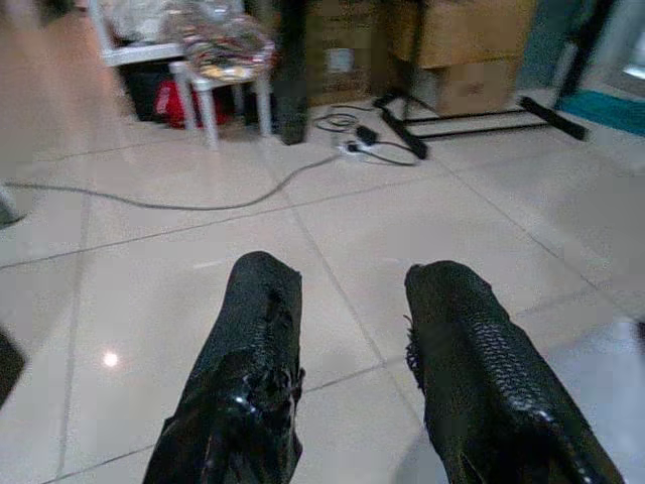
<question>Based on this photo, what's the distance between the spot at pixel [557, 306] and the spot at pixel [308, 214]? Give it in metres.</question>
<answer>Close to 0.632 metres.</answer>
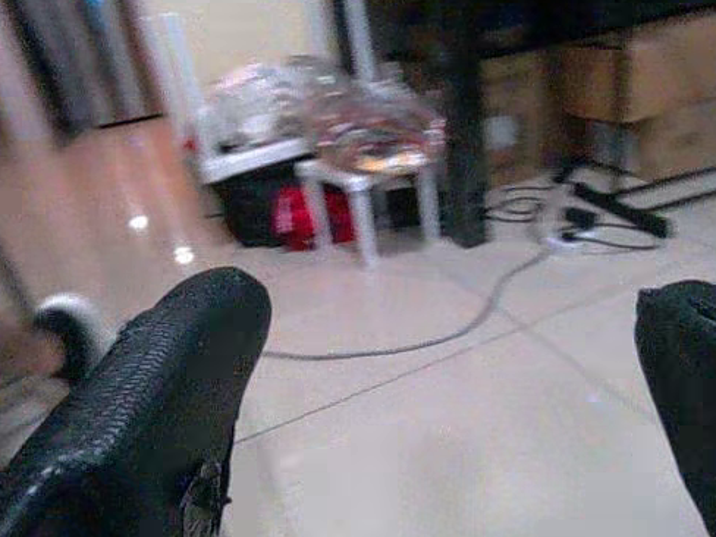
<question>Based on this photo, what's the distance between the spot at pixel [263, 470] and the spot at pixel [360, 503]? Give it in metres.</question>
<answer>Close to 0.175 metres.</answer>
